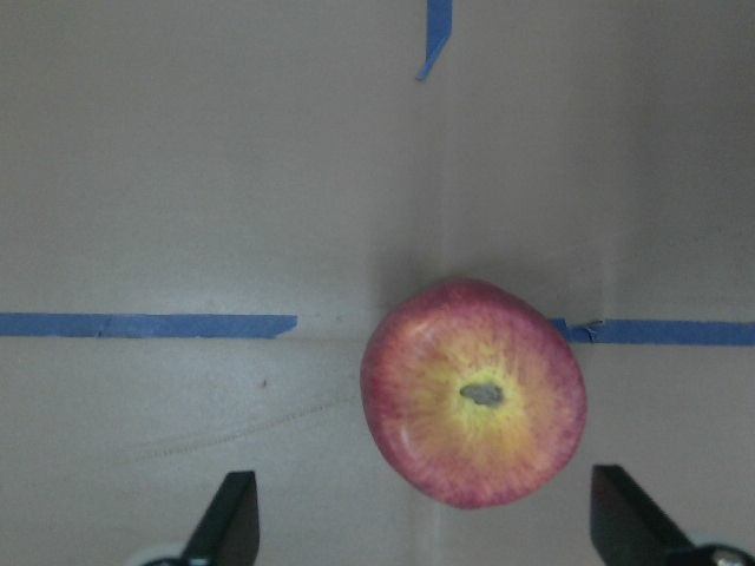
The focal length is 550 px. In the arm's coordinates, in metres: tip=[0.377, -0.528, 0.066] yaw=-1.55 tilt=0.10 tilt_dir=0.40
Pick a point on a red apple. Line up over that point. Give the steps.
Red apple: pixel (472, 392)
Spot straight below the gripper: (419, 469)
Offset right in the image ≈ 0.016 m
Offset up in the image ≈ 0.024 m
Image right, in the arm's axes = (cos(yaw), sin(yaw)) = (cos(-1.55), sin(-1.55)) = (0.021, -1.000)
Image up, in the arm's axes = (-sin(yaw), cos(yaw)) = (1.000, 0.021)
Move = offset right × image right + offset up × image up = 0.016 × (0.021, -1.000) + 0.024 × (1.000, 0.021) = (0.024, -0.015) m
Target = tip + move = (0.377, -0.528) + (0.024, -0.015) = (0.401, -0.543) m
Distance to move = √(0.024² + (-0.015)²) = 0.028 m
Lined up before moving (within 0.02 m)? 0.028 ≥ 0.02, so no
